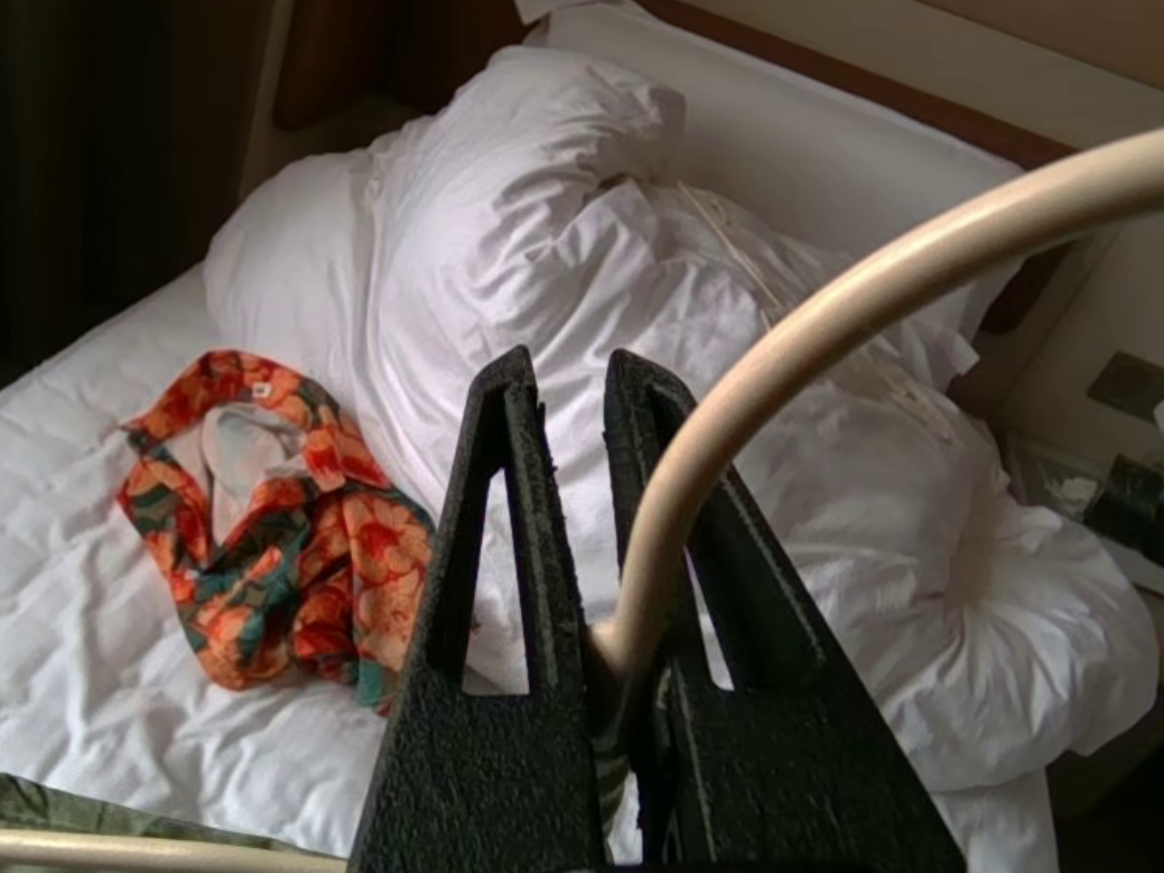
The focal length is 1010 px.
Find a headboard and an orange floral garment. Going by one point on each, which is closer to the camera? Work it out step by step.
Headboard: pixel (403, 17), depth ≈ 152.4 cm
Orange floral garment: pixel (291, 590), depth ≈ 85.2 cm
Comparison: 85.2 < 152.4
Answer: orange floral garment
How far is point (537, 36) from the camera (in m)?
1.328
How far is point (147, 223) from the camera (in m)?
2.041
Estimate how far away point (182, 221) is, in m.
2.012
